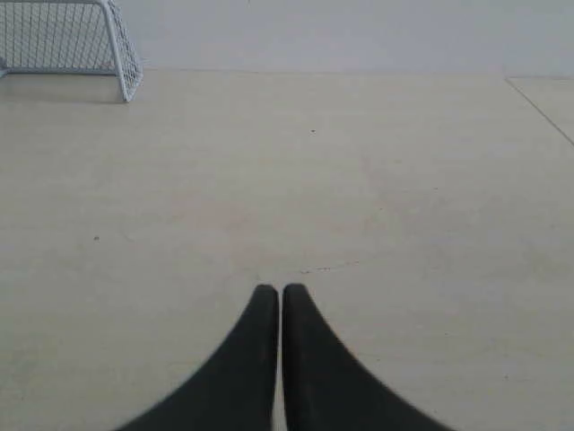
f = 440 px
Between pixel <117, 388> and pixel <364, 239>, how far is it, in centimeters? Number only. -> 21.6
Looking at this photo, what's the depth of pixel <217, 163>, in centimeters? Number only. -> 46.2
I need to know which of pixel <364, 239> and pixel <117, 388> is farther from the camera. -> pixel <364, 239>
Pixel <184, 42> vs pixel <193, 219>: how much deeper into the scene is the first, in centimeters? Number only. -> 23.1
Give the range difference of pixel <366, 55> relative to pixel <241, 380>. Report lengths in centimeters. Number only. -> 56.6
